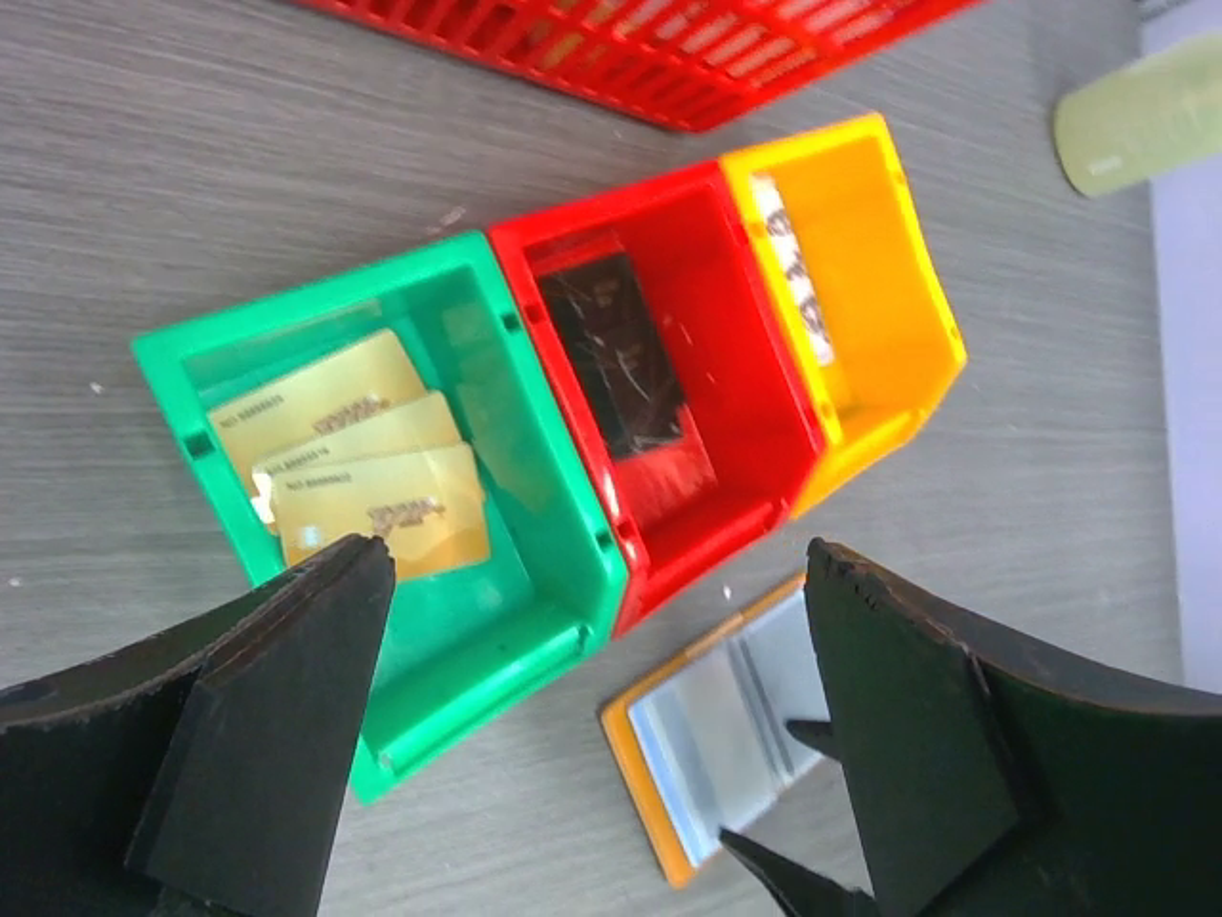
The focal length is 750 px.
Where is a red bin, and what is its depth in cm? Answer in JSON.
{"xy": [690, 501], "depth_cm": 39.9}
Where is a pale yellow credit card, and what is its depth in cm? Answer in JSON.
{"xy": [417, 501], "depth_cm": 32.4}
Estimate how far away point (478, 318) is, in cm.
27.9
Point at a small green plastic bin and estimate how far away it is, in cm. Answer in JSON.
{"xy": [482, 635], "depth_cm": 33.5}
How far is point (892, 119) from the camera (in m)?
0.51
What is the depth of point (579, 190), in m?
0.38
